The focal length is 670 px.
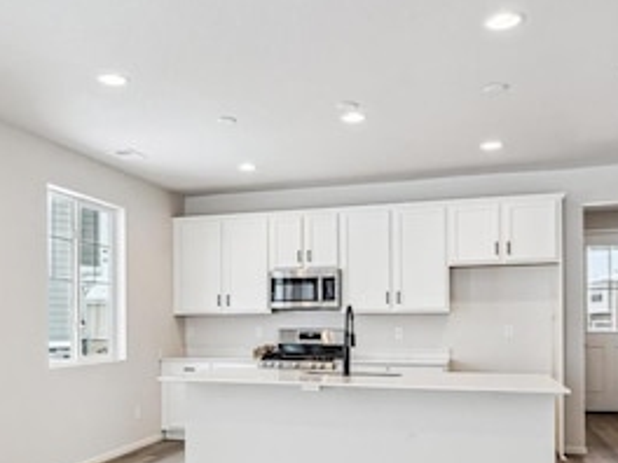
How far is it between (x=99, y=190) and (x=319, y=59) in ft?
9.41

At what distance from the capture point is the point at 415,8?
323cm

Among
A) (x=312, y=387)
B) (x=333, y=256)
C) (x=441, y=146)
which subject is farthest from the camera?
(x=333, y=256)

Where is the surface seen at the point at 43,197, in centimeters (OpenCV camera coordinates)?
(-207, -25, 506)

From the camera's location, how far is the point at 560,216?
6400mm

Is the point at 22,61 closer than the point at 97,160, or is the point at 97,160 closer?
the point at 22,61

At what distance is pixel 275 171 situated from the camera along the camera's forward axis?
647 centimetres

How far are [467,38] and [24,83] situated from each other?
250 centimetres

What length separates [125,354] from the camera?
605cm

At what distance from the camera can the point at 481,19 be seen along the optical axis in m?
3.38

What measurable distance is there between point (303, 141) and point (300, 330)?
224 centimetres

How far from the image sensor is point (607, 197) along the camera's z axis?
21.6 ft

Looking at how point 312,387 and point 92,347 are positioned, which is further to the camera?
point 92,347

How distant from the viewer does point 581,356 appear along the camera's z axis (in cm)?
646

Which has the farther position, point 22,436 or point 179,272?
point 179,272

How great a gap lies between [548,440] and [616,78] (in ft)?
7.14

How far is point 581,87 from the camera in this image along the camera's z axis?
14.4 ft

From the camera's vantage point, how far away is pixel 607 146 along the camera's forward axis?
5863 mm

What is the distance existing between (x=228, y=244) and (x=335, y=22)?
395 centimetres

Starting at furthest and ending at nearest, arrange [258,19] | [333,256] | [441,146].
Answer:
[333,256] → [441,146] → [258,19]

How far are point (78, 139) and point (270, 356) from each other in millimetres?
2646

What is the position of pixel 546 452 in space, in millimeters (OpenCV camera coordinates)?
(1411, 1348, 4104)

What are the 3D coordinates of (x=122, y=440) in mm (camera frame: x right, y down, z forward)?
(-1723, 1935, 5863)
